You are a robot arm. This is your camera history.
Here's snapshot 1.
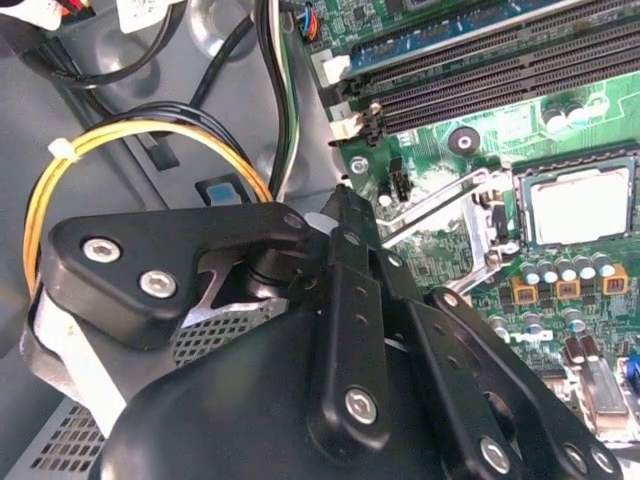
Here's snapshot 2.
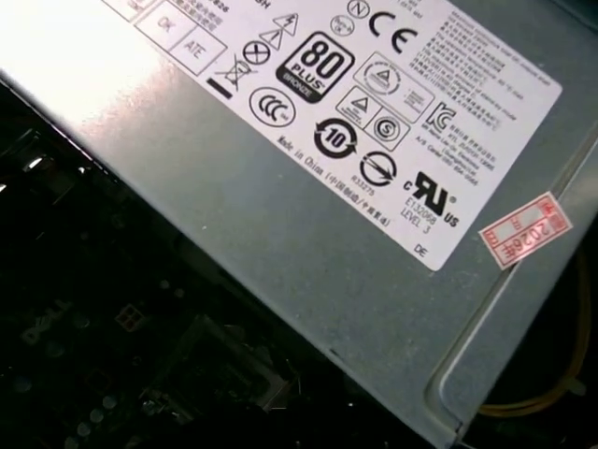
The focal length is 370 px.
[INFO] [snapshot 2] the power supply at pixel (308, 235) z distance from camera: 0.055 m
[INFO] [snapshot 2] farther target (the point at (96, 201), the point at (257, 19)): The point at (96, 201)
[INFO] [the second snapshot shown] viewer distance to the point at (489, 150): 0.061 m
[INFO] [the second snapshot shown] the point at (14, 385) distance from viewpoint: 0.170 m
